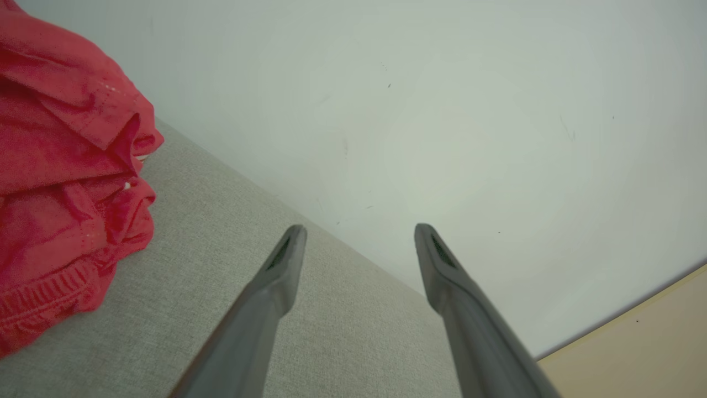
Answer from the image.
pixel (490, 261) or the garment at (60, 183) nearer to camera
Of pixel (490, 261) and the garment at (60, 183), the shallower in depth is the garment at (60, 183).
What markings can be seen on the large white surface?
small dark specks and scuffs
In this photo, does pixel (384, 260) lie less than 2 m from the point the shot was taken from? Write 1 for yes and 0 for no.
1
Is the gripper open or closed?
It is open
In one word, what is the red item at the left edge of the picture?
garment
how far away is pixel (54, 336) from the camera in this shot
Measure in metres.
The estimated depth of pixel (54, 336) from the camera is 0.133 m.
